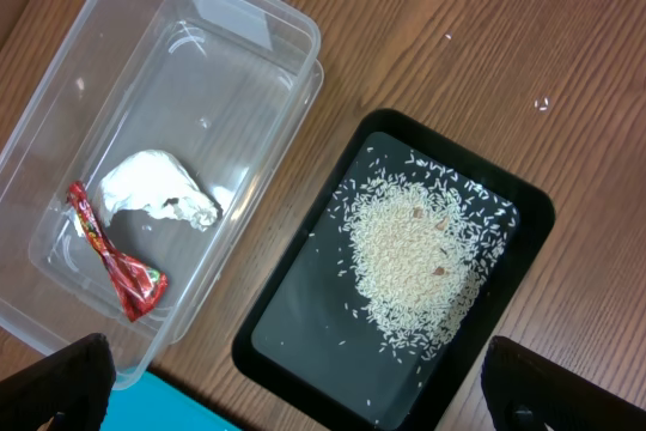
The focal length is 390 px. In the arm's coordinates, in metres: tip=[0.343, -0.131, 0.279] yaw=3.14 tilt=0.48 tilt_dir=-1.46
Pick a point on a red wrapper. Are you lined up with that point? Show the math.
Red wrapper: pixel (140, 281)
Going straight down, the gripper lands at: (314, 263)
Offset right in the image ≈ -0.169 m
Offset up in the image ≈ -0.018 m
Image right, in the arm's axes = (cos(yaw), sin(yaw)) = (cos(3.14), sin(3.14)) = (-1.000, 0.002)
Image up, in the arm's axes = (-sin(yaw), cos(yaw)) = (-0.002, -1.000)
Move = offset right * image right + offset up * image up = -0.169 * (-1.000, 0.002) + (-0.018) * (-0.002, -1.000) = (0.169, 0.018) m
Goal = tip + move = (0.343, -0.131) + (0.169, 0.018) = (0.512, -0.113) m
Distance to move = sqrt(0.169^2 + 0.018^2) = 0.170 m
Lined up (within 0.02 m)? 0.170 >= 0.02, so no
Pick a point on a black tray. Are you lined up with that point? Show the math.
Black tray: pixel (361, 390)
Going straight down, the gripper lands at: (314, 263)
Offset right in the image ≈ 0.045 m
Offset up in the image ≈ -0.122 m
Image right, in the arm's axes = (cos(yaw), sin(yaw)) = (cos(3.14), sin(3.14)) = (-1.000, 0.002)
Image up, in the arm's axes = (-sin(yaw), cos(yaw)) = (-0.002, -1.000)
Move = offset right * image right + offset up * image up = 0.045 * (-1.000, 0.002) + (-0.122) * (-0.002, -1.000) = (-0.045, 0.122) m
Goal = tip + move = (0.343, -0.131) + (-0.045, 0.122) = (0.298, -0.009) m
Distance to move = sqrt((-0.045)^2 + 0.122^2) = 0.130 m
Lined up (within 0.02 m)? 0.130 >= 0.02, so no
